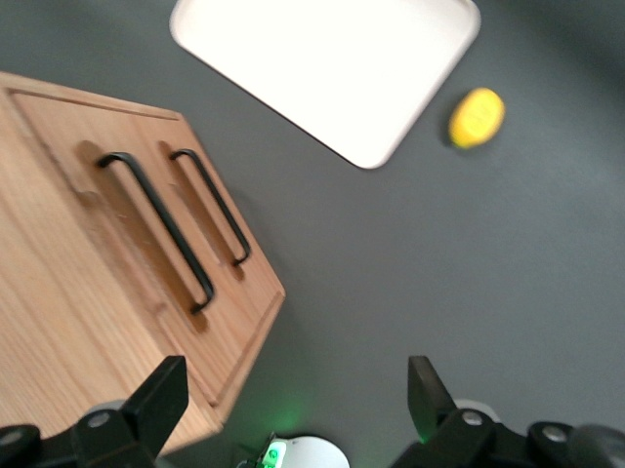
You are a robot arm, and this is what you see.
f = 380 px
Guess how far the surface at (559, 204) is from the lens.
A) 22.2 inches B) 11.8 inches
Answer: A
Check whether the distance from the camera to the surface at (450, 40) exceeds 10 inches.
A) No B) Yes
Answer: B
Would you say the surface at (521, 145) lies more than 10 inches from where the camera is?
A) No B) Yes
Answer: B
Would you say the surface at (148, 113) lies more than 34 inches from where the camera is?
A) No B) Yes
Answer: A
